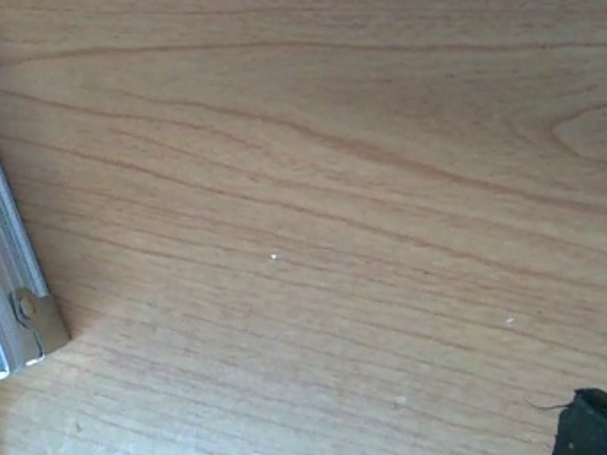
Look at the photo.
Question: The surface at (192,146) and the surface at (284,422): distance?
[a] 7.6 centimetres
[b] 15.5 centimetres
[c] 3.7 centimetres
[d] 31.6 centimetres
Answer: [a] 7.6 centimetres

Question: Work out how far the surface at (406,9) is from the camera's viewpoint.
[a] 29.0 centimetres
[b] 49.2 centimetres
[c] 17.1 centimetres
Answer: [c] 17.1 centimetres

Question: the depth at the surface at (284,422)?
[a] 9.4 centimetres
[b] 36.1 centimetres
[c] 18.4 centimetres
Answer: [c] 18.4 centimetres

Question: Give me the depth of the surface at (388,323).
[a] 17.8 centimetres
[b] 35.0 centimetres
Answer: [a] 17.8 centimetres

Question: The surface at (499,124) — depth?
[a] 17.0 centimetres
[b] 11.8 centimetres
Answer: [a] 17.0 centimetres

